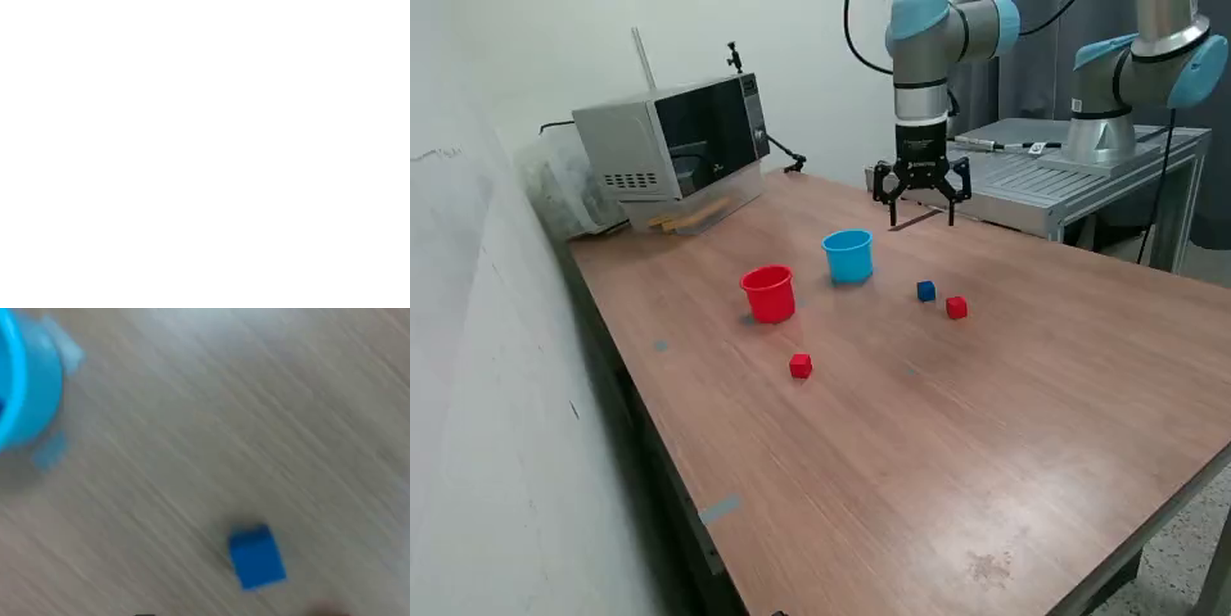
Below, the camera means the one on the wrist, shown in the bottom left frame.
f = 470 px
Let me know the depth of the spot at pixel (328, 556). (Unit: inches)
Roughly 11.0 in from the viewpoint.
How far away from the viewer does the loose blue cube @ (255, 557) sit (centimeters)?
The loose blue cube @ (255, 557) sits about 25.5 cm away.
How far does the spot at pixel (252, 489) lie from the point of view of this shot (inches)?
I'd estimate 10.9 in.
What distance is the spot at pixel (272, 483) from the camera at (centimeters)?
27.5 cm.
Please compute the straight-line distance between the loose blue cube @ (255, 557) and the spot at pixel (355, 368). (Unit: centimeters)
roughly 11.8 cm
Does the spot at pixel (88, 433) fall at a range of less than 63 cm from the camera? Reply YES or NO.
YES
